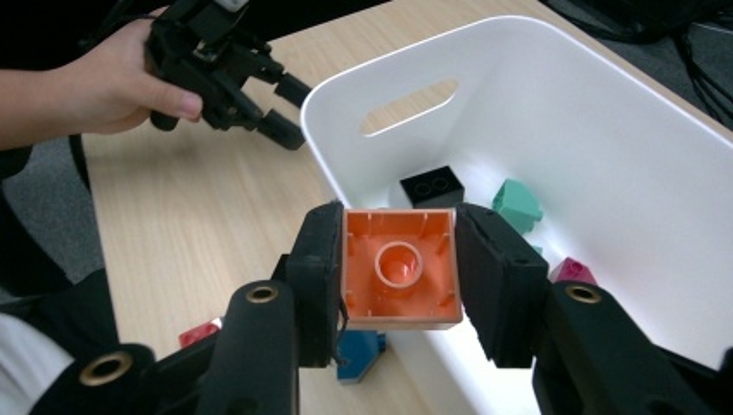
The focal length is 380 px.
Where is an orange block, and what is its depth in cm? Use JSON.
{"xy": [400, 293], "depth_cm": 9.8}
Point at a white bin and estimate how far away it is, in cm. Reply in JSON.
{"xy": [550, 121], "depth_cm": 27.3}
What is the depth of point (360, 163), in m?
0.289
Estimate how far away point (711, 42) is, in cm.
149.3
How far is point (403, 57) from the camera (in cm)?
23.5
